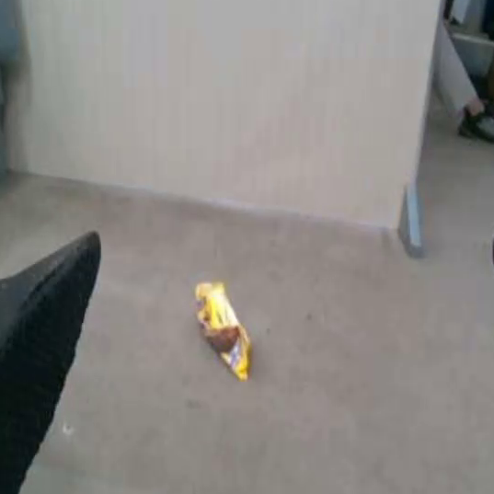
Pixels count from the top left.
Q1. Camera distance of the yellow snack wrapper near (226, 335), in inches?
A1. Depth: 32.3 in.

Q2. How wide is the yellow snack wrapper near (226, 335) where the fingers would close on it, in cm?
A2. Best guess: 6.4 cm.

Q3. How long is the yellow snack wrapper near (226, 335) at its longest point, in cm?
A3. around 19.2 cm

